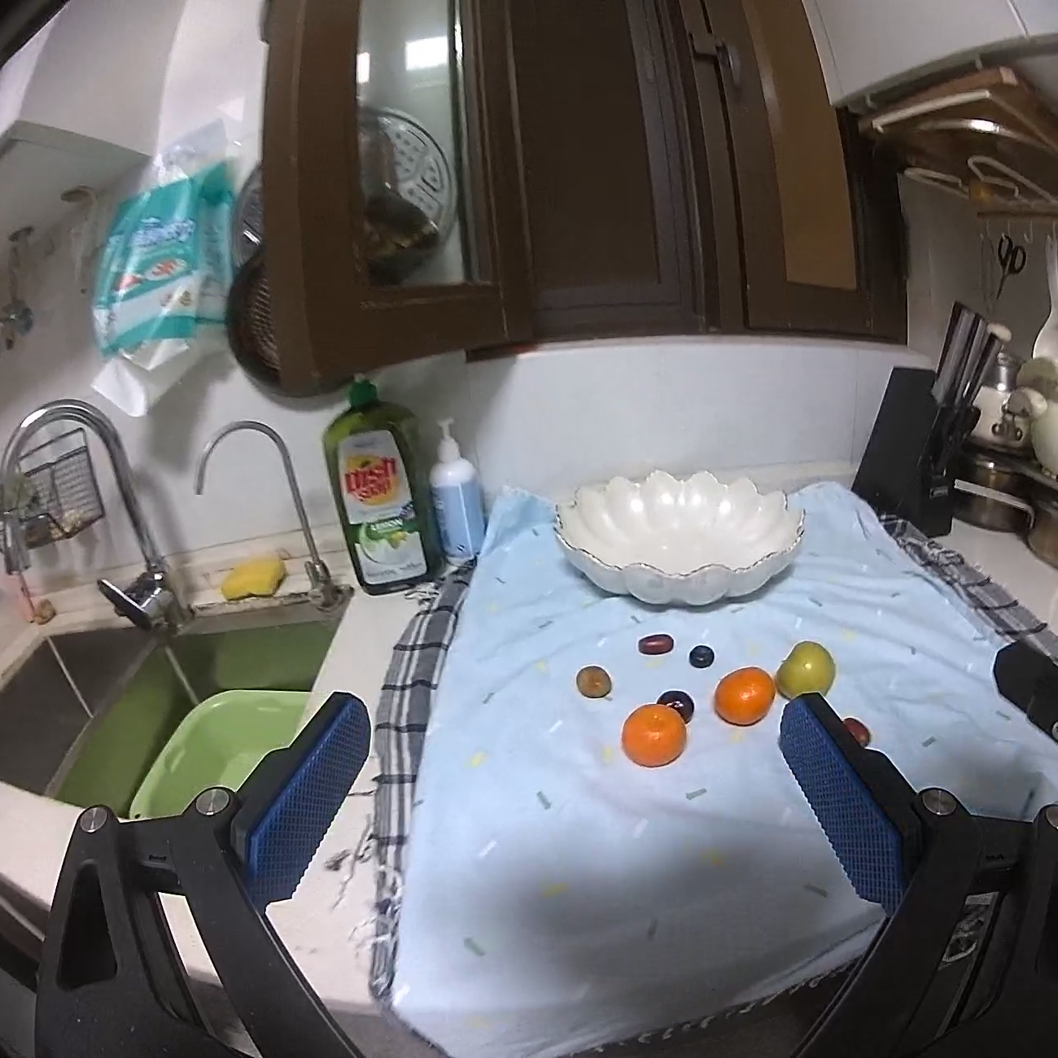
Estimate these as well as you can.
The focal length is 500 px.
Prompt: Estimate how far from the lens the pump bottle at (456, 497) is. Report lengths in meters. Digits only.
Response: 0.589

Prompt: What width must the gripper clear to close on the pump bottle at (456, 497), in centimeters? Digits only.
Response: 6.2

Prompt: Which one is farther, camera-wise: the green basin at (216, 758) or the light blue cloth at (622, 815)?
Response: green basin

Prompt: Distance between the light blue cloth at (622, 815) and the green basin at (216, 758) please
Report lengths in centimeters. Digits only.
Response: 63.4

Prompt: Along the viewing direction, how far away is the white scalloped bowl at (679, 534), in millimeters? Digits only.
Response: 638

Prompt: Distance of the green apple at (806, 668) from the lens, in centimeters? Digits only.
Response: 34.5

